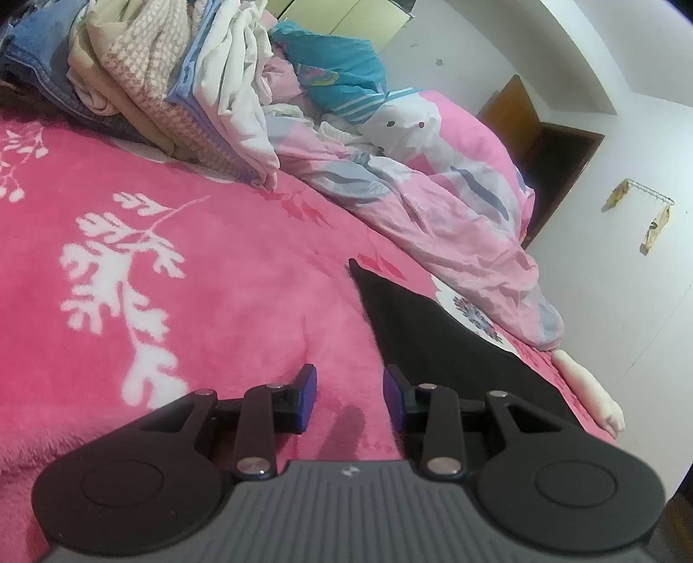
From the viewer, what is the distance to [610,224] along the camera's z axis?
1.550 meters

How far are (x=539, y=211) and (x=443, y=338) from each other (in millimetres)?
2403

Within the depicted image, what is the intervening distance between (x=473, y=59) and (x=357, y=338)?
294.2 centimetres

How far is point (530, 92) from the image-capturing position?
7.229 ft

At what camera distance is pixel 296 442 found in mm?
129

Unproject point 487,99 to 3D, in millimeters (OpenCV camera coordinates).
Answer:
(1220, -1714, 2250)

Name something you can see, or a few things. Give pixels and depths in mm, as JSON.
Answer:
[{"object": "rumpled duvet", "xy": [433, 195], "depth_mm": 764}, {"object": "black garment", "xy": [433, 347], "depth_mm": 307}, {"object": "pink blanket", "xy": [195, 269], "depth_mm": 178}]

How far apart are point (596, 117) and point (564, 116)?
1.285 feet

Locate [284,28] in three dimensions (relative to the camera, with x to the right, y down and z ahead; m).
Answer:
(-0.182, -0.775, 0.684)

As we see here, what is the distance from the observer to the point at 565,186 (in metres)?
1.985

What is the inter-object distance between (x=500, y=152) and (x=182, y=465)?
1126mm

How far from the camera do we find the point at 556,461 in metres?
0.052

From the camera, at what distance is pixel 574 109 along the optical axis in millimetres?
2067

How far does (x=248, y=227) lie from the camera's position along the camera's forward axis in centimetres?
28.4

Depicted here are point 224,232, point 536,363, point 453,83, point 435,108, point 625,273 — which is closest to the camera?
point 224,232

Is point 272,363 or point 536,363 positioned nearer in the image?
point 272,363

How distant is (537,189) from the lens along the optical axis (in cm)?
226.3
